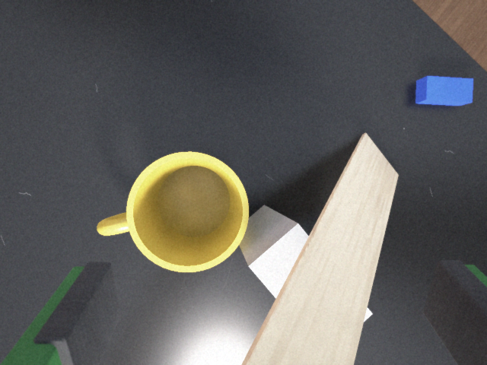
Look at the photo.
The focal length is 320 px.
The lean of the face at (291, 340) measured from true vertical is 45°.
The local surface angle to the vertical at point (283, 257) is 90°.
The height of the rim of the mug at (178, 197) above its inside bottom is 80 mm.
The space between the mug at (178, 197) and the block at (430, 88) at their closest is 190 mm.
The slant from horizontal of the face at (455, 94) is 0°.
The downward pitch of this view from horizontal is 84°.
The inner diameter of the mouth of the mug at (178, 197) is 67 mm.
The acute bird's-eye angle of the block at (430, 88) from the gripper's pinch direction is 2°.
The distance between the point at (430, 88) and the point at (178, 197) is 244 mm.
